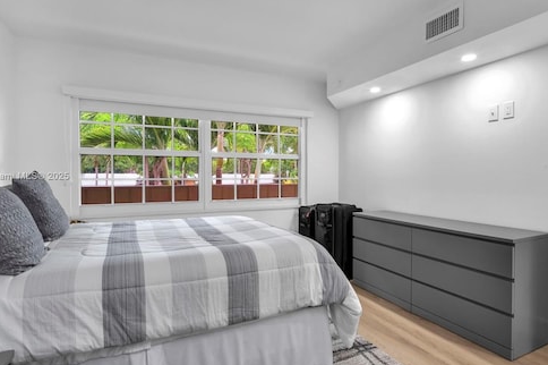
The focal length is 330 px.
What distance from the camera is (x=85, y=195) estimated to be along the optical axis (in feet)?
11.2

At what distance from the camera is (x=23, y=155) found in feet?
10.2

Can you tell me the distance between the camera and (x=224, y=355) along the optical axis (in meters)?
1.62

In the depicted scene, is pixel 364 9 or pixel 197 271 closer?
pixel 197 271

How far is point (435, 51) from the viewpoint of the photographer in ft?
8.19

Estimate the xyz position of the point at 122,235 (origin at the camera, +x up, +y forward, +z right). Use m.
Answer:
(-0.35, 2.23, -1.01)

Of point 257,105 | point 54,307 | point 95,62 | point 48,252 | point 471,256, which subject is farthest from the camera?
point 257,105

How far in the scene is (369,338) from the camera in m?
2.30

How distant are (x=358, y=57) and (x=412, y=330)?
2.59m

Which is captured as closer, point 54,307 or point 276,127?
point 54,307

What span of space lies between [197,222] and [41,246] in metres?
1.19

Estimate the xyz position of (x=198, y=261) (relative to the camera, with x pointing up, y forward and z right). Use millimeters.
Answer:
(-380, 1602, -362)

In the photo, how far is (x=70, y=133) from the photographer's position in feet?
10.7

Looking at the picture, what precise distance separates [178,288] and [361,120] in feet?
10.6

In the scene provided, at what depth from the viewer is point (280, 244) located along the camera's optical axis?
72.1 inches

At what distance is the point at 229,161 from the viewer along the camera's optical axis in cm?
408

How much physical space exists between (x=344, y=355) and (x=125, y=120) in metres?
3.07

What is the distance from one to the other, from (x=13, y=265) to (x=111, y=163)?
2242 mm

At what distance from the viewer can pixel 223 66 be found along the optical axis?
12.5 ft

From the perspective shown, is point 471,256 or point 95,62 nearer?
point 471,256

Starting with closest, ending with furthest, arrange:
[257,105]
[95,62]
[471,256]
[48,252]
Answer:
[48,252] → [471,256] → [95,62] → [257,105]

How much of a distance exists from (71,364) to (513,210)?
291cm

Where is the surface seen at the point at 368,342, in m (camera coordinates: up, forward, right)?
(-1.10, 2.24, 0.65)
